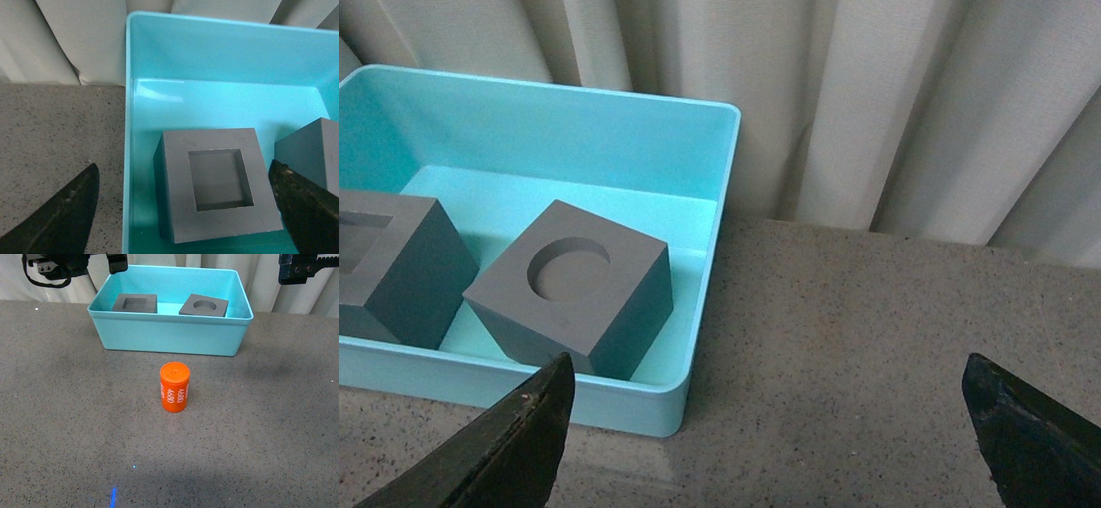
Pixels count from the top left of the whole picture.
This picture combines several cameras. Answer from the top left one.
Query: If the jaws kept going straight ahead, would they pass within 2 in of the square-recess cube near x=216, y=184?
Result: No.
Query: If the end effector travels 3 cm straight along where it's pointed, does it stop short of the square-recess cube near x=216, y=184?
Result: Yes.
